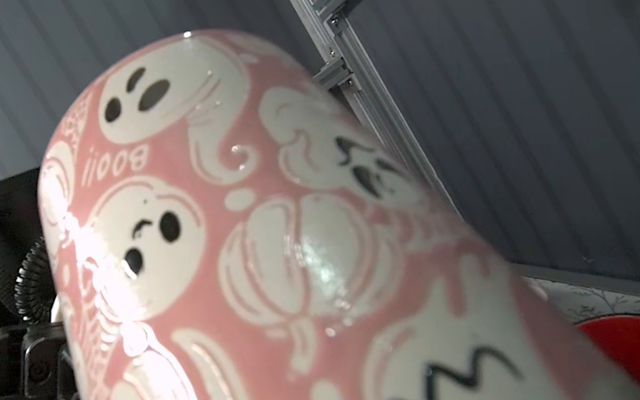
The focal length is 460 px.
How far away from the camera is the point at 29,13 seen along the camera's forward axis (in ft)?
2.082

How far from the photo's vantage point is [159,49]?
96 mm

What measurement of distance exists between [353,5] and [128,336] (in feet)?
2.478

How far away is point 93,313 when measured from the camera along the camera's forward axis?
0.073 m

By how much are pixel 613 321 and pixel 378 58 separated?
474mm

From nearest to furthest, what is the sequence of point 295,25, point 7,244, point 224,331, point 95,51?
1. point 224,331
2. point 7,244
3. point 95,51
4. point 295,25

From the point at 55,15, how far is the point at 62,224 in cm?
72.7

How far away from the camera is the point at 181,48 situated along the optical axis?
9.5 centimetres

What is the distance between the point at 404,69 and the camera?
767mm

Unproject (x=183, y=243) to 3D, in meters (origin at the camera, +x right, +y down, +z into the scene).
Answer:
(-0.022, 0.007, 0.070)

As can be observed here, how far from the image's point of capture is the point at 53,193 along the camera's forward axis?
0.302 ft

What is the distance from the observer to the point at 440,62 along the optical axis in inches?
27.67

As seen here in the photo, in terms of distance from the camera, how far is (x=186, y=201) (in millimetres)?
74

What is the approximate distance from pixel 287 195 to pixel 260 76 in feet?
0.101

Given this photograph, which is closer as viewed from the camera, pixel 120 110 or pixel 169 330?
pixel 169 330

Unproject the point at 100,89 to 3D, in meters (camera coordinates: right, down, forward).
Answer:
(-0.049, -0.024, 0.095)

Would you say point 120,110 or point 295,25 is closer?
point 120,110

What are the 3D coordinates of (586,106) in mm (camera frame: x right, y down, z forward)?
(259, -89, 587)

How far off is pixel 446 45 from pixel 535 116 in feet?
0.441

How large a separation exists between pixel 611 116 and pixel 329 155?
0.564 metres

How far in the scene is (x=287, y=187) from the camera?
0.246 feet

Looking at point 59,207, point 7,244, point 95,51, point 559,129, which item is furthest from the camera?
point 95,51

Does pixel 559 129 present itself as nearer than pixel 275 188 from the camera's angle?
No
